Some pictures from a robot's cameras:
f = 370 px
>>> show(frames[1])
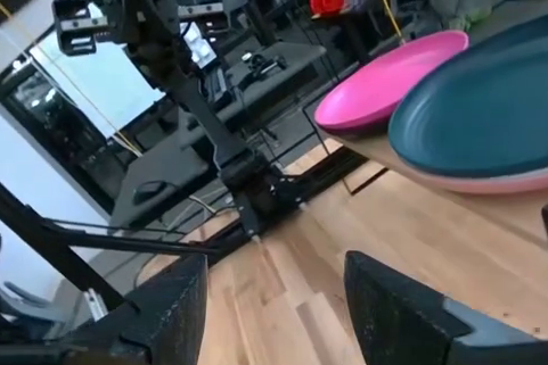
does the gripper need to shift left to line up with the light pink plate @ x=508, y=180 no
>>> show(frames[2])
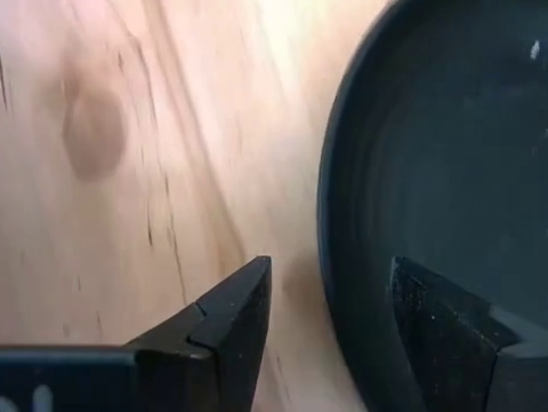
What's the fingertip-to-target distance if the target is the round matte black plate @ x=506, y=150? Roughly 8.3 centimeters.
